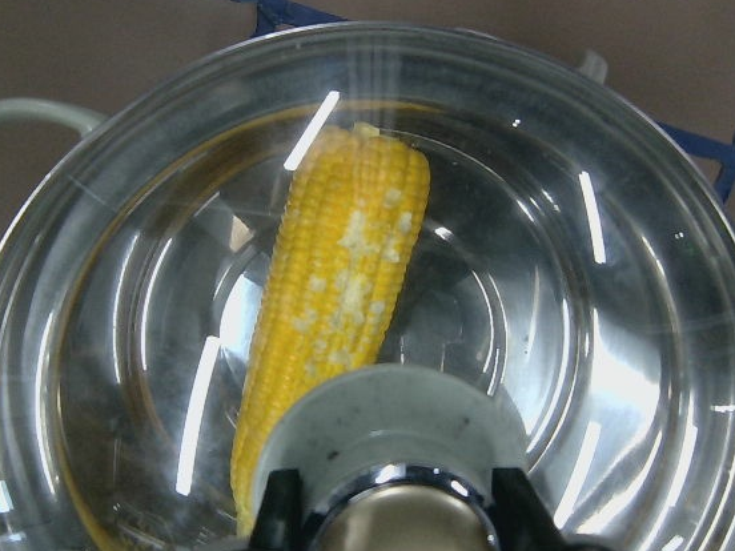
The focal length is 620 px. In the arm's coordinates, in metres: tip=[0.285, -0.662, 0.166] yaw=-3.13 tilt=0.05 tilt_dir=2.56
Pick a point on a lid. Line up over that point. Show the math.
Lid: at (579, 285)
Where the gripper would land: (395, 502)
Offset right in the image ≈ 0.085 m
Offset up in the image ≈ 0.041 m
Image right, in the arm's axes = (cos(yaw), sin(yaw)) = (cos(-3.13), sin(-3.13)) = (-1.000, -0.012)
Image up, in the arm's axes = (-sin(yaw), cos(yaw)) = (0.012, -1.000)
Move = offset right × image right + offset up × image up = 0.085 × (-1.000, -0.012) + 0.041 × (0.012, -1.000) = (-0.085, -0.042) m
Goal = tip + move = (0.285, -0.662) + (-0.085, -0.042) = (0.200, -0.704) m
Length of the move = √((-0.085)² + (-0.042)²) = 0.095 m
Lined up before moving (within 0.02 m)? 0.095 ≥ 0.02, so no
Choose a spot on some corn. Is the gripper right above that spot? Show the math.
Corn: at (361, 185)
Where the gripper would land: (395, 502)
Offset right in the image ≈ -0.004 m
Offset up in the image ≈ 0.082 m
Image right, in the arm's axes = (cos(yaw), sin(yaw)) = (cos(-3.13), sin(-3.13)) = (-1.000, -0.012)
Image up, in the arm's axes = (-sin(yaw), cos(yaw)) = (0.012, -1.000)
Move = offset right × image right + offset up × image up = -0.004 × (-1.000, -0.012) + 0.082 × (0.012, -1.000) = (0.005, -0.082) m
Goal = tip + move = (0.285, -0.662) + (0.005, -0.082) = (0.290, -0.744) m
Length of the move = √(0.005² + (-0.082)²) = 0.082 m
Lined up (within 0.02 m)? 0.082 ≥ 0.02, so no
